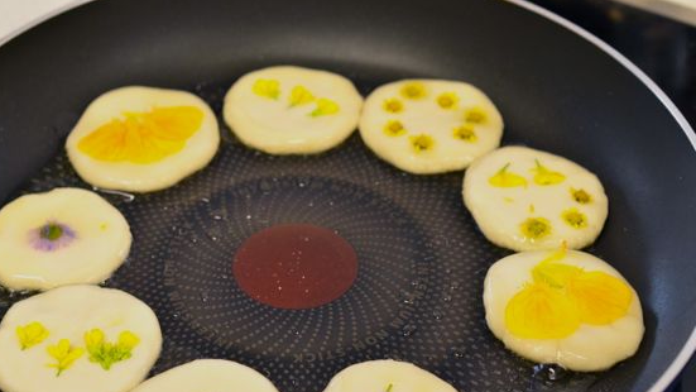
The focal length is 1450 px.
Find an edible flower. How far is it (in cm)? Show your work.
Location: (565, 300)
Edges: (505, 311), (629, 288)
Apparent size = sqrt((629 - 505)^2 + (311 - 288)^2) = 126 px
True size: about 4.4 cm
Depth = focal length * true size / apparent size = 1450 * 4.4 / 126 = 50.6 cm
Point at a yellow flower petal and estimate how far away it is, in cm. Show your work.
Location: (541, 314)
Edges: (505, 311), (580, 318)
Apparent size = sqrt((580 - 505)^2 + (318 - 311)^2) = 75 px
True size: about 2.6 cm
Depth = focal length * true size / apparent size = 1450 * 2.6 / 75 = 50.3 cm
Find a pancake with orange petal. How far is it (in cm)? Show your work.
Location: (564, 309)
Edges: (484, 286), (642, 333)
Apparent size = sqrt((642 - 484)^2 + (333 - 286)^2) = 165 px
True size: about 5.8 cm
Depth = focal length * true size / apparent size = 1450 * 5.8 / 165 = 51.0 cm
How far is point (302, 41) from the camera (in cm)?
62.0
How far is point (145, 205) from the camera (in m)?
0.561
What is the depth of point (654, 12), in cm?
58.3
